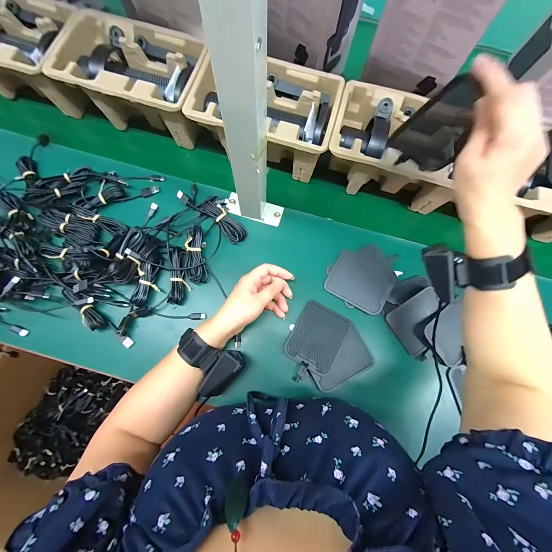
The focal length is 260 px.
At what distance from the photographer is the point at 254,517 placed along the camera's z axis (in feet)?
0.615

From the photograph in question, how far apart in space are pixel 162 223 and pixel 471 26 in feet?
1.807

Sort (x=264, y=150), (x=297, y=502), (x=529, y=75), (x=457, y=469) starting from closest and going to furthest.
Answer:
1. (x=297, y=502)
2. (x=457, y=469)
3. (x=264, y=150)
4. (x=529, y=75)

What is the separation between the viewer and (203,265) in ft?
1.398

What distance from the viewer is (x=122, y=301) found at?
0.421 m

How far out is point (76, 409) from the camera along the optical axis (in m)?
0.734

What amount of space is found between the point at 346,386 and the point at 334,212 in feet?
1.179

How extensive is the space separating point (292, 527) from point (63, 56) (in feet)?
2.203

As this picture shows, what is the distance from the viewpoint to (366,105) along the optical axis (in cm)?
43.1

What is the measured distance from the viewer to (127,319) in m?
0.400

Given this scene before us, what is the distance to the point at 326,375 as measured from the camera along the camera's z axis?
39.0 centimetres

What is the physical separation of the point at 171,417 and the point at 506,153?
1.559ft

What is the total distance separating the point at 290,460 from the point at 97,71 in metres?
0.593

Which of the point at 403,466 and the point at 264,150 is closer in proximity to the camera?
the point at 403,466

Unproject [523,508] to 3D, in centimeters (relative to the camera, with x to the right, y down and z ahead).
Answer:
(16.5, 15.5, 17.3)

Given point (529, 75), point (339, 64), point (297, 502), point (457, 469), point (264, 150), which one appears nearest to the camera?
point (297, 502)

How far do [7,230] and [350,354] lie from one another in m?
0.585

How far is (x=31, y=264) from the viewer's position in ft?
1.345

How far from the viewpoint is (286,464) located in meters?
0.223

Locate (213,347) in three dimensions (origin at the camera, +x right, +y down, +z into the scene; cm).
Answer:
(-8.5, 9.7, 35.3)

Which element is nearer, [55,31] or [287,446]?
[287,446]

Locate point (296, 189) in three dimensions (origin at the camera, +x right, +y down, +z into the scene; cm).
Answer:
(4.4, -18.2, 54.6)

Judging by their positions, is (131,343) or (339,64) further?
(339,64)
